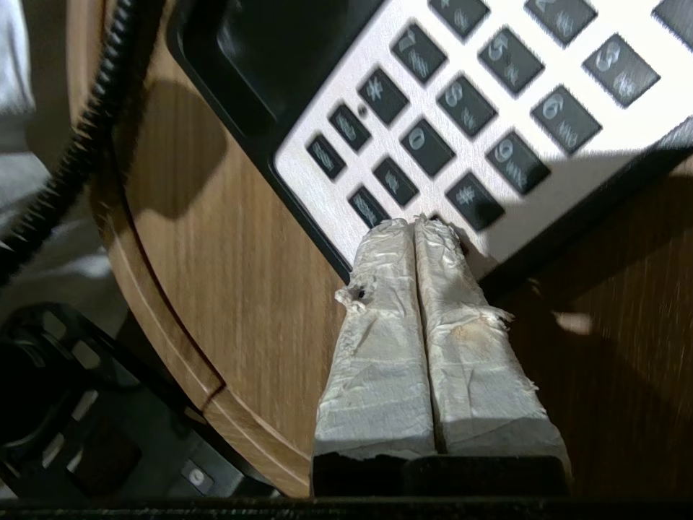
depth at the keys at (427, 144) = 12.9 cm.
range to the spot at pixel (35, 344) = 43.4 cm.
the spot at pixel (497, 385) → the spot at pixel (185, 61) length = 16.1 cm.
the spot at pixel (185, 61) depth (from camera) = 17.5 cm.
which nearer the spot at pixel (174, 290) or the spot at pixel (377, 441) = The spot at pixel (377, 441).
